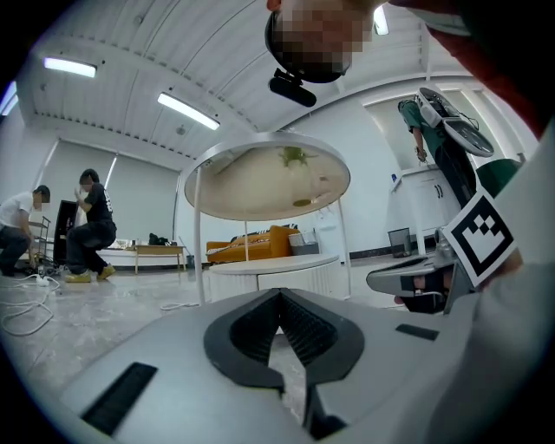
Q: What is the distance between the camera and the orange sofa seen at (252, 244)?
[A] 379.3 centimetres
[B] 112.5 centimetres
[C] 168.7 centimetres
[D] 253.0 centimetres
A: [C]
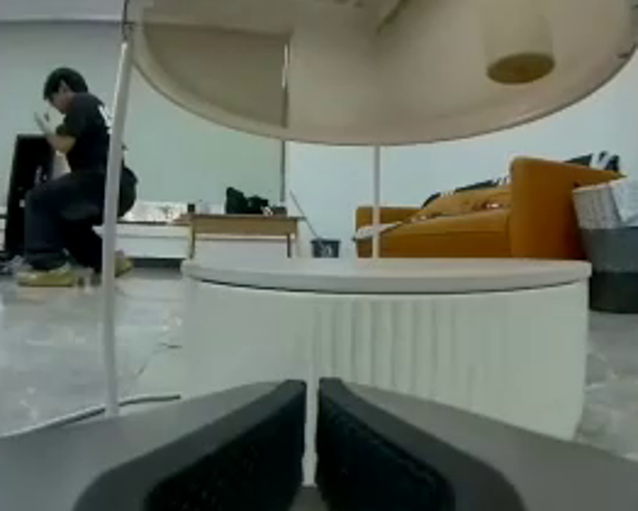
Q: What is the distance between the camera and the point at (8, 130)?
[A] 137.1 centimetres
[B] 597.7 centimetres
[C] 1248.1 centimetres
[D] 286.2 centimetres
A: [D]
